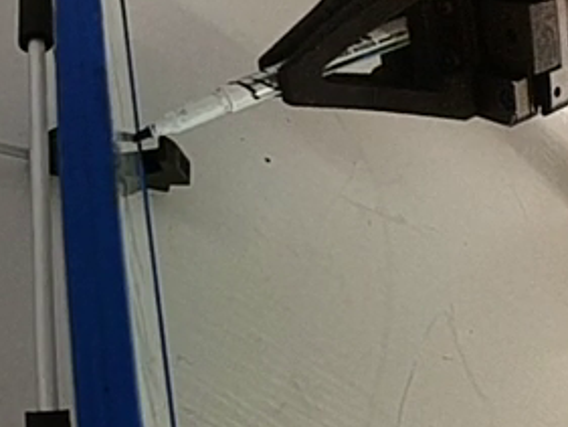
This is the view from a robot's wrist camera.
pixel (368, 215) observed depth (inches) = 16.4
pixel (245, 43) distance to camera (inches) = 17.2
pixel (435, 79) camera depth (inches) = 10.4
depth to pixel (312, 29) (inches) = 10.0
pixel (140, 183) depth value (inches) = 13.0
